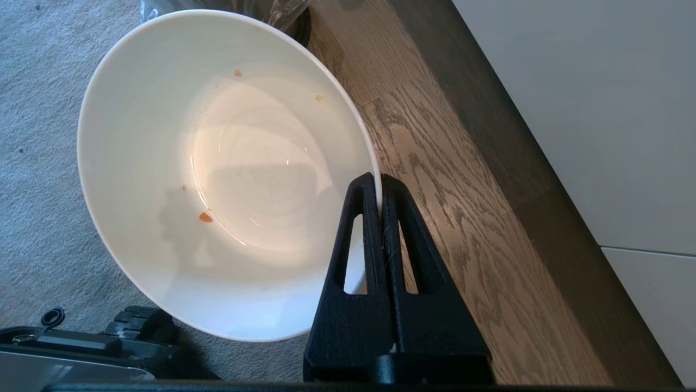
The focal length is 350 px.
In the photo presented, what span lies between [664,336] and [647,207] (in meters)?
0.24

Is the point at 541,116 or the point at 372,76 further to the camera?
the point at 372,76

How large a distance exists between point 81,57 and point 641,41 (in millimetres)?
872

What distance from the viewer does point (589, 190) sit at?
0.50 m

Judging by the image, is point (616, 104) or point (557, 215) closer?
point (616, 104)

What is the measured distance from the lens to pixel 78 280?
0.64 m

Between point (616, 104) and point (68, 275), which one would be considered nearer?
point (616, 104)

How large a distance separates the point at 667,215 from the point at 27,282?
0.99 meters

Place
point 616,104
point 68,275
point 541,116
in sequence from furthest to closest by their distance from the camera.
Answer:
point 68,275
point 541,116
point 616,104

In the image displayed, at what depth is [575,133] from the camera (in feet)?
1.53

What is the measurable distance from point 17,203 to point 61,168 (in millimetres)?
101

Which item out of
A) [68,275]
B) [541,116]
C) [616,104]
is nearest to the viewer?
[616,104]

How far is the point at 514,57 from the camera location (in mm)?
502

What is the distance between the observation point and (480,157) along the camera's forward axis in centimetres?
66.2

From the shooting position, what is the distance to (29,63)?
671 mm

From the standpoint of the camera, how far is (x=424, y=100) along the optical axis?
670 millimetres

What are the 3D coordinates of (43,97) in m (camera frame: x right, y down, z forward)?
(-0.581, -0.195, 0.666)

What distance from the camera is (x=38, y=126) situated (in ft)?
2.17

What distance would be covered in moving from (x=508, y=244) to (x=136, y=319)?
2.118ft

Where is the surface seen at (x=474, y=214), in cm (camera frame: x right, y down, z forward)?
(23.8, 2.9, 65.7)

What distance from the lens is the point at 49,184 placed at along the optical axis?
653 millimetres

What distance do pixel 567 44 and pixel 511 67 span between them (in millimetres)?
118

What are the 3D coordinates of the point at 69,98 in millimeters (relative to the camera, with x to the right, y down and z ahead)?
(-531, -192, 666)
